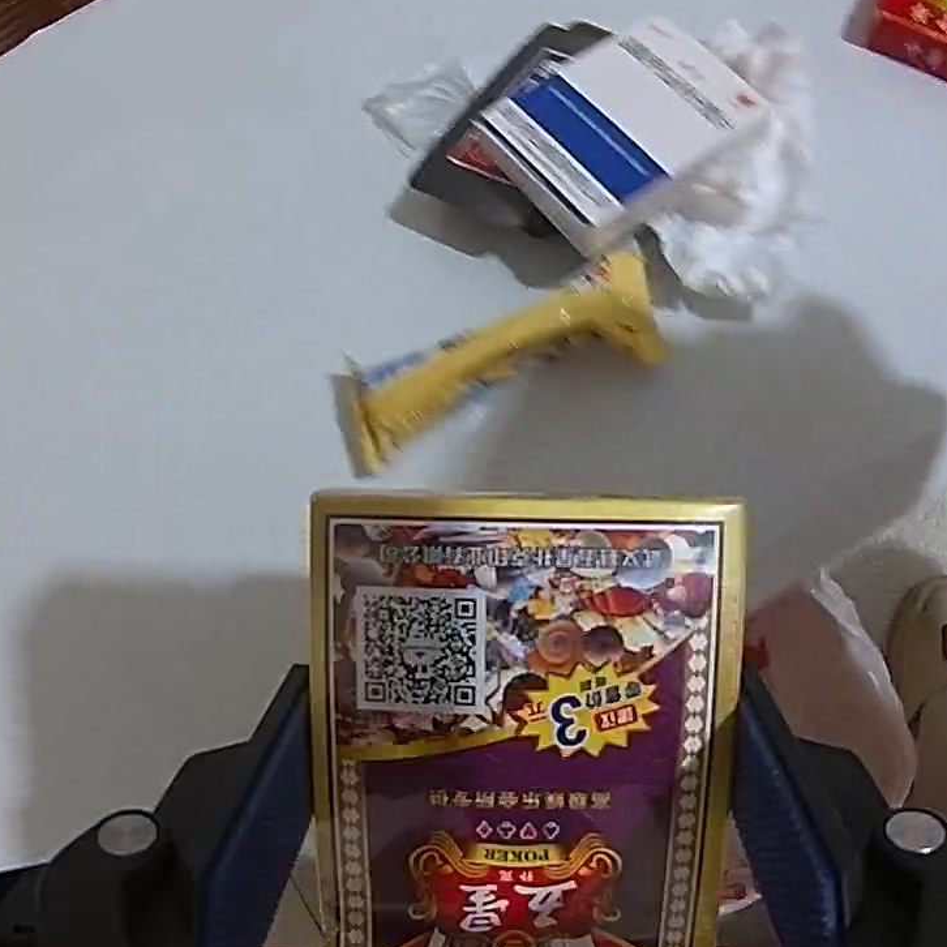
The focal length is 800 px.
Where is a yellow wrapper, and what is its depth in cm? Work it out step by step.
Position in the image: (496, 368)
Edge pixels: (341, 421), (652, 300)
Apparent span = √((652 - 341)² + (421 - 300)²) = 334 px
Physical span ≈ 10.8 cm
Distance = focal length × physical span / apparent span = 800 × 10.8 / 334 = 25.9 cm
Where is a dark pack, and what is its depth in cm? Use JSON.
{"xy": [476, 172], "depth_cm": 26.9}
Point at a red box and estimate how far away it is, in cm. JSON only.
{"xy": [926, 9], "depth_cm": 29.0}
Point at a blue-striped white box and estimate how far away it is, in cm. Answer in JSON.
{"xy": [613, 127], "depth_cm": 24.5}
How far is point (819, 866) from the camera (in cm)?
7.2
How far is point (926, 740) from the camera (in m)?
0.606
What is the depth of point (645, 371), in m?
0.268
